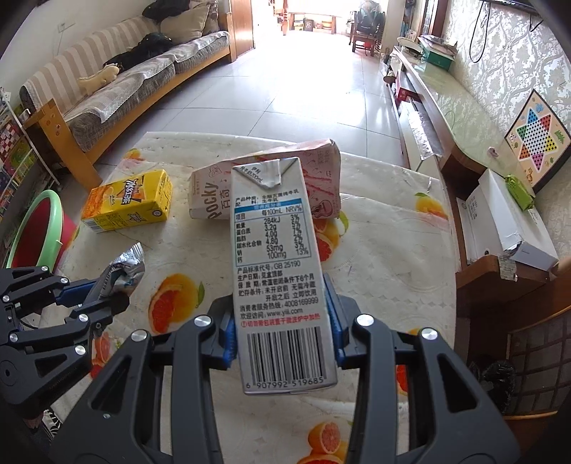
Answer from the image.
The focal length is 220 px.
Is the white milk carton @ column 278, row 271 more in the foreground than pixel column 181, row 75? yep
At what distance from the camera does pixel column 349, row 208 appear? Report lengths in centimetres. 24.8 cm
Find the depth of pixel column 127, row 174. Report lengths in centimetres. 28.7 cm
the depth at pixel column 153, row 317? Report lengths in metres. 0.178 m
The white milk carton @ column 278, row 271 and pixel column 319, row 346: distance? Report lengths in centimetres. 3.4 cm
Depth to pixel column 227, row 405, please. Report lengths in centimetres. 13.8 cm
